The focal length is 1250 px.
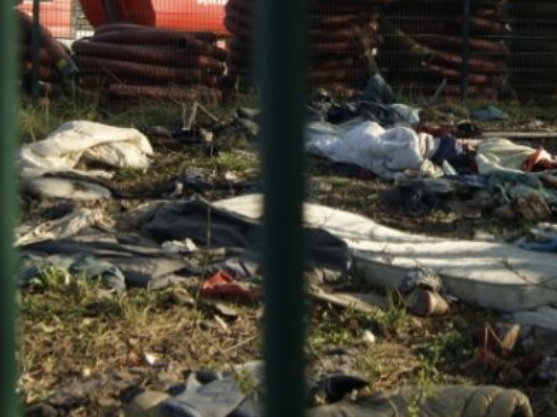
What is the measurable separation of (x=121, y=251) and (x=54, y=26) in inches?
607

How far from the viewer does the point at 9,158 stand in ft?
2.44

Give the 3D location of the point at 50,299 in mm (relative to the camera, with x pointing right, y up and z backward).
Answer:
(-936, -373, -5248)

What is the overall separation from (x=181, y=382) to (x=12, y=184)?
3.30m

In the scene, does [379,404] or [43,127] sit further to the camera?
[43,127]

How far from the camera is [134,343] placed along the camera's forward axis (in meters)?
4.73

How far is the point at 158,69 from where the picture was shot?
46.8 feet

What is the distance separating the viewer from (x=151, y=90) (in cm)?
1415

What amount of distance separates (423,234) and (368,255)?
1467mm

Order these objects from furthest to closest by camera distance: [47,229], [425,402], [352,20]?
[352,20] > [47,229] > [425,402]

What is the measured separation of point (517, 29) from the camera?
55.0 ft

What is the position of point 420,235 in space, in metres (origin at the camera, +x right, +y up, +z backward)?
(0.84, -0.16, -7.29)

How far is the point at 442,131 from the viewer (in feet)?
37.8

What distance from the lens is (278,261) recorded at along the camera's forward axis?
0.59m

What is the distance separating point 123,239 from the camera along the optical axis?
6.46m

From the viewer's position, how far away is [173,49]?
1444cm

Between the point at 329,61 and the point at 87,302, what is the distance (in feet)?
34.8

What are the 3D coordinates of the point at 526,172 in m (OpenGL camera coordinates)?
(1.85, 0.27, -9.24)

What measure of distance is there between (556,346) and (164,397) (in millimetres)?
1933

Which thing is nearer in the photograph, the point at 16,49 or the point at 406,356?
the point at 16,49

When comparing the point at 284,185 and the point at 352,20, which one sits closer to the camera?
the point at 284,185

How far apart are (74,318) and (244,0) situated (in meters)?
9.13

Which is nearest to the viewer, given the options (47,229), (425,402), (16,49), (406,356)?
(16,49)
